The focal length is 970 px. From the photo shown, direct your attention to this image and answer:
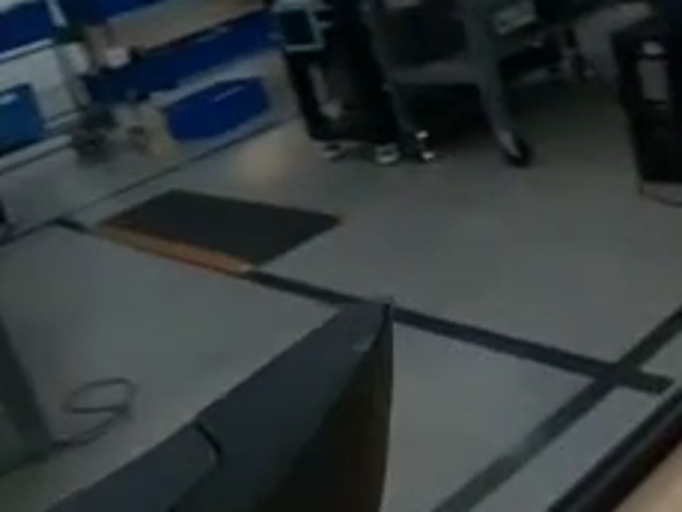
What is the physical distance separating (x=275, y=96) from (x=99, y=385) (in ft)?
9.735

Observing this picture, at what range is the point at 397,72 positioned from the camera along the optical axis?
4.113m

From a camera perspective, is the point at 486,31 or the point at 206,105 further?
the point at 206,105

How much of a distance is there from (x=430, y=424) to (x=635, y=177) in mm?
1521

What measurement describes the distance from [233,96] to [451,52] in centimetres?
188.3

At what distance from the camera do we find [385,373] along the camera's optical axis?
0.097 metres

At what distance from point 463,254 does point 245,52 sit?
3064 mm

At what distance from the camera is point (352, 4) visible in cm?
417.4

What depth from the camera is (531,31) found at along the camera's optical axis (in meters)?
3.959

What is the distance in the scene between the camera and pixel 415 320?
290.5 cm

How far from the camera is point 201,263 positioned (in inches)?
153.98

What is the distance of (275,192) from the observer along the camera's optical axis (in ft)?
14.741

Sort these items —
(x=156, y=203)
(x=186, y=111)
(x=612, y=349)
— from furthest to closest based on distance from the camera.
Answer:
(x=186, y=111) > (x=156, y=203) > (x=612, y=349)

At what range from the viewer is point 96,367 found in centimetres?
327.3

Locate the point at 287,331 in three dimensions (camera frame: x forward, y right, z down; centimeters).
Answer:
(308.3, -15.7, 23.1)

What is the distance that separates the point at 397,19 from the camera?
13.416 ft

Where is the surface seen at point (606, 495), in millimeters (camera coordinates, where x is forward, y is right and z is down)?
(540, 150, 135)

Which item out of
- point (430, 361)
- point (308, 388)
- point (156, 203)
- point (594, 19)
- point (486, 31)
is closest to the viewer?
point (308, 388)

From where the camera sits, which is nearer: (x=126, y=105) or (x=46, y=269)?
(x=46, y=269)

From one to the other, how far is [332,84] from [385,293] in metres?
1.659

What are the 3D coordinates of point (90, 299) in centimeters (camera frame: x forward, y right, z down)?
(387.4, -94.2, 15.7)

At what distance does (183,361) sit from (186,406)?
30.2 centimetres

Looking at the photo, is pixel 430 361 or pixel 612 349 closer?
pixel 612 349
